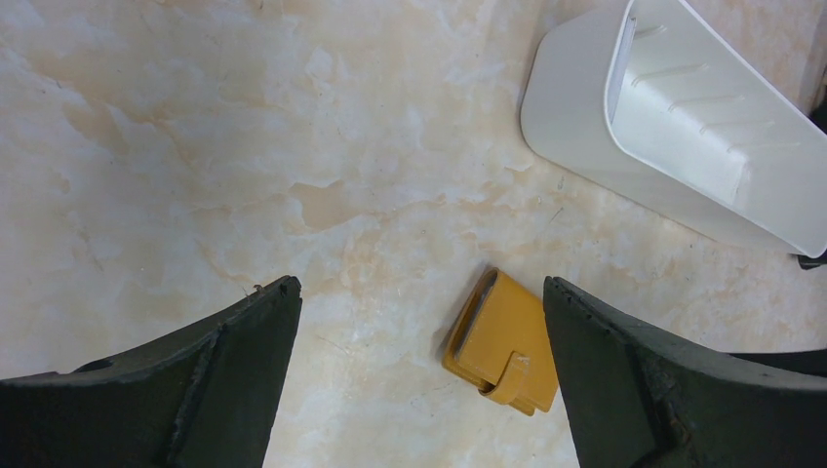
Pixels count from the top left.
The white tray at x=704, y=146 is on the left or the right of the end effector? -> Right.
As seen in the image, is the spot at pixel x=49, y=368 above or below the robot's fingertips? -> Below.
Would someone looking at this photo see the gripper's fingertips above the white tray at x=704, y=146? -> No.
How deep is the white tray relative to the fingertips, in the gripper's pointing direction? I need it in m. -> 0.254 meters.
